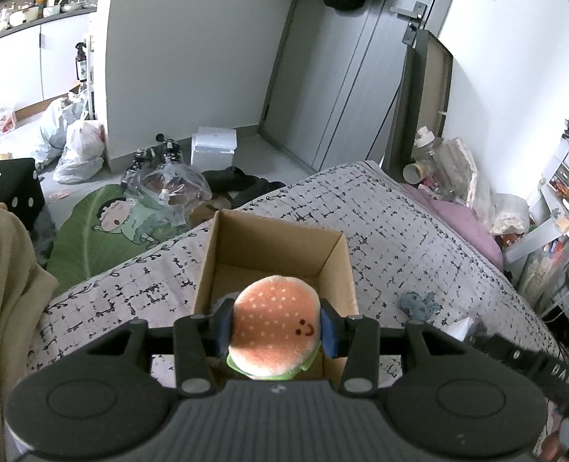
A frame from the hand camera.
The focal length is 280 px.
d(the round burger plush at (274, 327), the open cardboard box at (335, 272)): 22 centimetres
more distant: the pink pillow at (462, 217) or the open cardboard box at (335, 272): The pink pillow
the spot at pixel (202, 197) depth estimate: 106 centimetres
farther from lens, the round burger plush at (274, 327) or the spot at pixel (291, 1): The spot at pixel (291, 1)
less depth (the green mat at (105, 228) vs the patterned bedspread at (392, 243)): The patterned bedspread
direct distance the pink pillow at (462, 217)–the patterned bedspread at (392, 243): 31 centimetres
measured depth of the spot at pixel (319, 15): 105 centimetres
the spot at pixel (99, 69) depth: 81 centimetres
